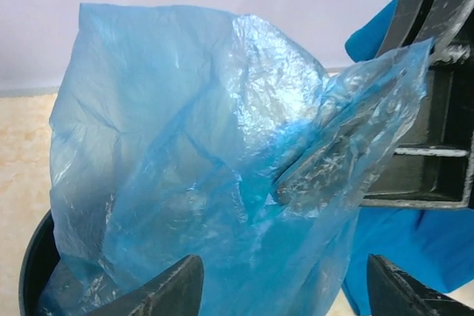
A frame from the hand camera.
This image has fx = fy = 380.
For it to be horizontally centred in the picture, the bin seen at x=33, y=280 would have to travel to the right.
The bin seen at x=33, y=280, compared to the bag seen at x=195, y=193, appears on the left side in the image.
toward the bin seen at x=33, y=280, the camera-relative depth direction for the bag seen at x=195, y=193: farther
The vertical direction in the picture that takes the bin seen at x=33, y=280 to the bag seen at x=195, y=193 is up.
